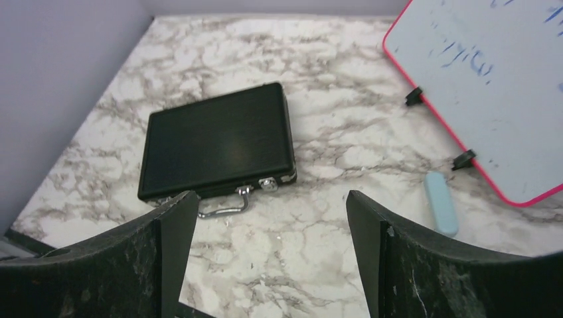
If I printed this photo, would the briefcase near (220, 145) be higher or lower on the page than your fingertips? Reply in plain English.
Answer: In the photo, the briefcase near (220, 145) appears higher than the fingertips.
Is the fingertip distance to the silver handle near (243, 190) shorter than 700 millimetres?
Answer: Yes
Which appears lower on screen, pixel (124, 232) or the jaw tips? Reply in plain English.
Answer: In the image, pixel (124, 232) appears lower than the jaw tips.
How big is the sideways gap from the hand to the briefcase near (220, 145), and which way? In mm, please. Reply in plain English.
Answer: The side-to-side move that centers the gripper on the briefcase near (220, 145) is 112 millimetres left.
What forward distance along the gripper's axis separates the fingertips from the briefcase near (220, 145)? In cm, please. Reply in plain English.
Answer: Counting only the direction the gripper points, the briefcase near (220, 145) is ahead of the jaw tips by 28.9 centimetres.
